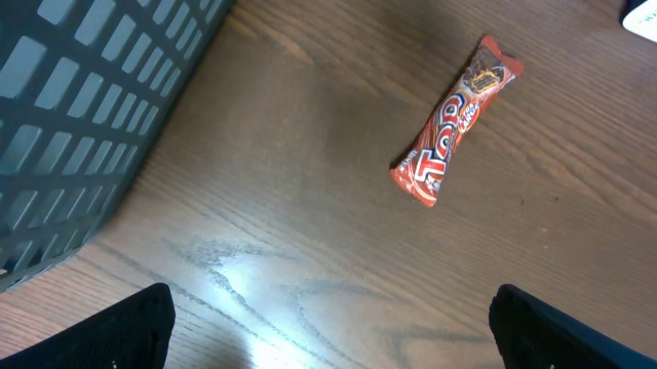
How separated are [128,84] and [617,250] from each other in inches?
19.04

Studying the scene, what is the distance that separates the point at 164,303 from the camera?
0.10 metres

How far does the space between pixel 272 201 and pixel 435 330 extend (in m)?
0.21

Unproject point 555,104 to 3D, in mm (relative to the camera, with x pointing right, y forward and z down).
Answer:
(241, 353, -87)

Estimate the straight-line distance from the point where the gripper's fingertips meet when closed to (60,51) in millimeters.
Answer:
165

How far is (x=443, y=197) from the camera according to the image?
345 millimetres

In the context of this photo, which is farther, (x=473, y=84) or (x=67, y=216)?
(x=473, y=84)

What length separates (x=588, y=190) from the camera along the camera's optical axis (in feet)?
1.17

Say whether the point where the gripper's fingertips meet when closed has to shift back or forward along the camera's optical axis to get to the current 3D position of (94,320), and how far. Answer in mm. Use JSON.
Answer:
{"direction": "back", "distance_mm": 23}

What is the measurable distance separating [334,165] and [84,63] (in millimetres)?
217

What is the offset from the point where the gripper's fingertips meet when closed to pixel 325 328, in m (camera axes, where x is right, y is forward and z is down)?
(-0.004, 0.241, 0.111)

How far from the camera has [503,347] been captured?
89mm

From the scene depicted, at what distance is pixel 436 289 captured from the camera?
0.34 metres

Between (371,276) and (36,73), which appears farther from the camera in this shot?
(371,276)

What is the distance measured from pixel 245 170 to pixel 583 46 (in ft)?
1.26

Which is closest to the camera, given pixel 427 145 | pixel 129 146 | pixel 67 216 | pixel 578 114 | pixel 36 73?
pixel 36 73

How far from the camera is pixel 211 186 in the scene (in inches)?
12.99

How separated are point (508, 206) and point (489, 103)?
0.364ft

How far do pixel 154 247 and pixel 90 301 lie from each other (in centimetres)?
8.1

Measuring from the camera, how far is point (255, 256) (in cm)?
33.2

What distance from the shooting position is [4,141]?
14.7cm

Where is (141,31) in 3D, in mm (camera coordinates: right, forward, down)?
(-114, 199, -93)

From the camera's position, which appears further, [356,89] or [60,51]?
[356,89]

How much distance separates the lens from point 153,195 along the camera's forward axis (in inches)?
12.85

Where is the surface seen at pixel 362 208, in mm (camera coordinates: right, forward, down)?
(33, 339, 24)

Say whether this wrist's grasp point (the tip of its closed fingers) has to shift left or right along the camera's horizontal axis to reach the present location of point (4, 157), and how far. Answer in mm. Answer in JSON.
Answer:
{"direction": "left", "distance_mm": 149}

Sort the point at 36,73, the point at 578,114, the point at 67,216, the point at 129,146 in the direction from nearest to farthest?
the point at 36,73 → the point at 67,216 → the point at 129,146 → the point at 578,114
